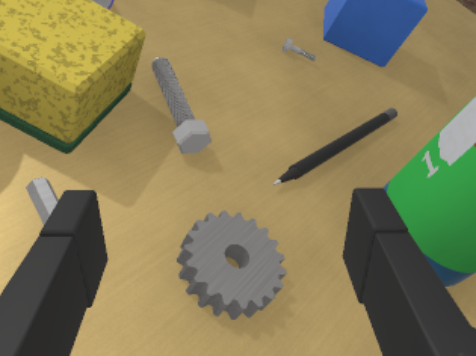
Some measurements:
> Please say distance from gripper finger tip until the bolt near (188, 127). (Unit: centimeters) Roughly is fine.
9 centimeters.
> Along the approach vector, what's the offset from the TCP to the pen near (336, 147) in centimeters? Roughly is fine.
12 centimeters.
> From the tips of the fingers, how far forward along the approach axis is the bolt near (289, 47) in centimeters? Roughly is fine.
21 centimeters.
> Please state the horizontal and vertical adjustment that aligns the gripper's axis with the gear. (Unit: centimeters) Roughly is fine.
0 centimeters left and 4 centimeters down.
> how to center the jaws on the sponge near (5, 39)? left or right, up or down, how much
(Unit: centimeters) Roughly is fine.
8 centimeters left and 4 centimeters up.
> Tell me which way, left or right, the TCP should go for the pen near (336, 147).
Right.
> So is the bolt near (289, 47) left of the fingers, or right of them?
Right.
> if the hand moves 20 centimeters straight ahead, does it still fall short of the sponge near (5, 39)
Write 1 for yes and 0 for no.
0
